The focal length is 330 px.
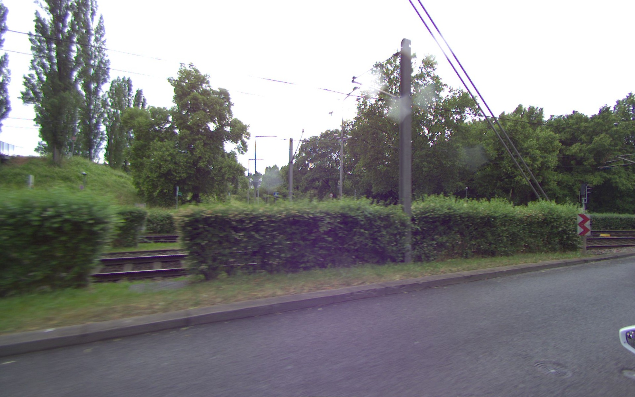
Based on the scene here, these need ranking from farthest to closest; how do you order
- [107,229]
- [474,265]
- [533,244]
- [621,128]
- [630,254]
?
1. [621,128]
2. [533,244]
3. [630,254]
4. [474,265]
5. [107,229]

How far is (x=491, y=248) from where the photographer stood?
9.30 m

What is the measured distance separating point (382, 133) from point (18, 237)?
33.5 meters

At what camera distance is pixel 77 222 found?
4895mm

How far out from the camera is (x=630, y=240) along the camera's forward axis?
24.7 feet

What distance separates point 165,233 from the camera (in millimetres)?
15034

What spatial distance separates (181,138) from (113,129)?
82.1ft

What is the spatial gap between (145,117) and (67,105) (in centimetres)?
881

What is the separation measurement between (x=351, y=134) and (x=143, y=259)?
29.6 meters

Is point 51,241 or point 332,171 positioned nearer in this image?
point 51,241

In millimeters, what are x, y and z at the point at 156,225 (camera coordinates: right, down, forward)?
(-8151, 1155, 16256)

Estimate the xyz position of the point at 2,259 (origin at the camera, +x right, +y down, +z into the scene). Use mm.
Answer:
(-4403, 778, 4513)

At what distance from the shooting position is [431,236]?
8232 millimetres

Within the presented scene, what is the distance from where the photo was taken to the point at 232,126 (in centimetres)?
3651

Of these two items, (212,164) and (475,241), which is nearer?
(475,241)

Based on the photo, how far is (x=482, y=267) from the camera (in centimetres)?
676

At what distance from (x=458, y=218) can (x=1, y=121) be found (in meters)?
60.6

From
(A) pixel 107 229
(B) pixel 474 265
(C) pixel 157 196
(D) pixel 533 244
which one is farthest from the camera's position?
(C) pixel 157 196

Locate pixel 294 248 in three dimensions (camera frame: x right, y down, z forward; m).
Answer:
(-0.53, 0.96, 6.78)

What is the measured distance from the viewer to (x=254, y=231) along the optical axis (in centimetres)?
613

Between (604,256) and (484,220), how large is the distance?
3.56 metres

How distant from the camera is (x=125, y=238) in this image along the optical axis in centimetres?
997

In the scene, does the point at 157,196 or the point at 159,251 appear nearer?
the point at 159,251
